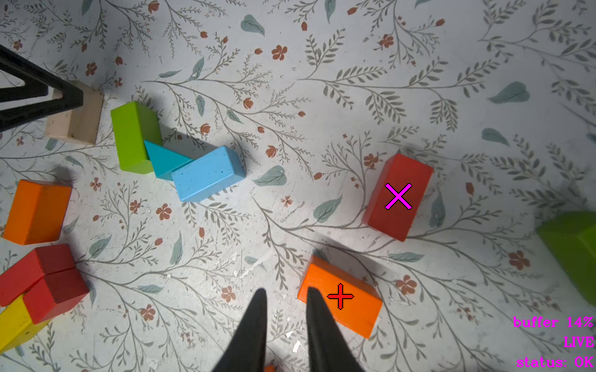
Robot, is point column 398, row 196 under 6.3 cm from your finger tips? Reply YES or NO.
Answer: NO.
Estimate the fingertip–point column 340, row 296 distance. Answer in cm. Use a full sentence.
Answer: Distance from the claw tips to point column 340, row 296 is estimated at 8.3 cm.
